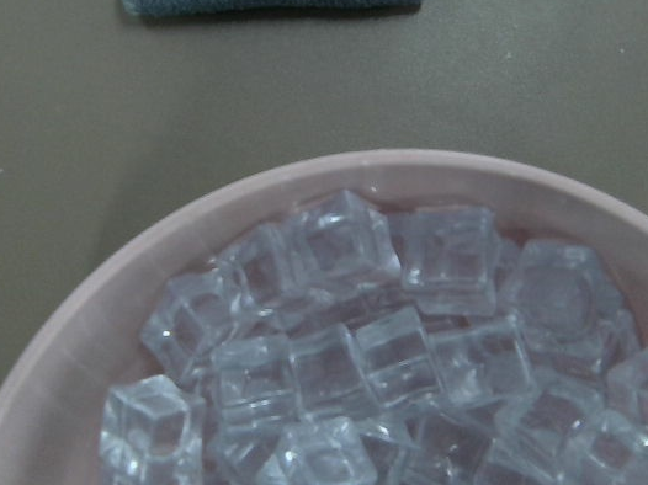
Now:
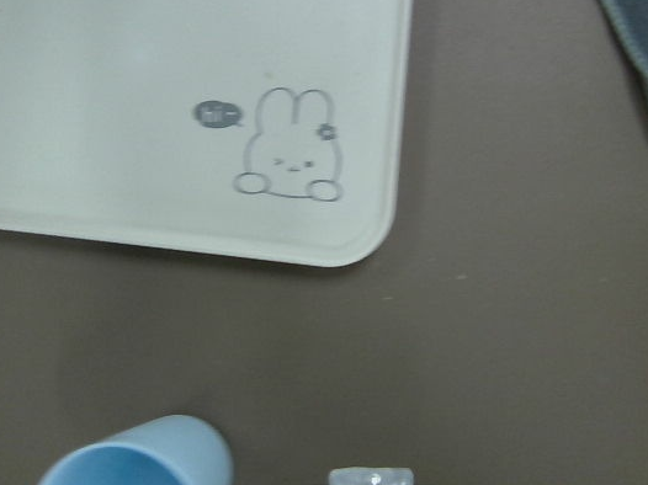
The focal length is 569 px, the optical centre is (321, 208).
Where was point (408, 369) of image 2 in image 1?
out of view
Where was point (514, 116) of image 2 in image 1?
out of view
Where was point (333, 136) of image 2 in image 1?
out of view
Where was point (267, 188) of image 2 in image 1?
out of view
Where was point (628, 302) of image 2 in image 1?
[24, 204]
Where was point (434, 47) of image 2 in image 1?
out of view
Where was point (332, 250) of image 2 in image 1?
out of view
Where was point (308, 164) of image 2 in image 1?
out of view
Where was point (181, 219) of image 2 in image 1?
out of view
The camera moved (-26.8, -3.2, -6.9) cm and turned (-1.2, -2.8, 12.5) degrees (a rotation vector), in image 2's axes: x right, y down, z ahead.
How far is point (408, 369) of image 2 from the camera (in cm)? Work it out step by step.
Match in image 1: out of view, so can't triangulate
Depth ≈ 30.7 cm
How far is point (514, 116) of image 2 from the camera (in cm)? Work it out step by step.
Match in image 1: out of view, so can't triangulate
Depth ≈ 31.4 cm
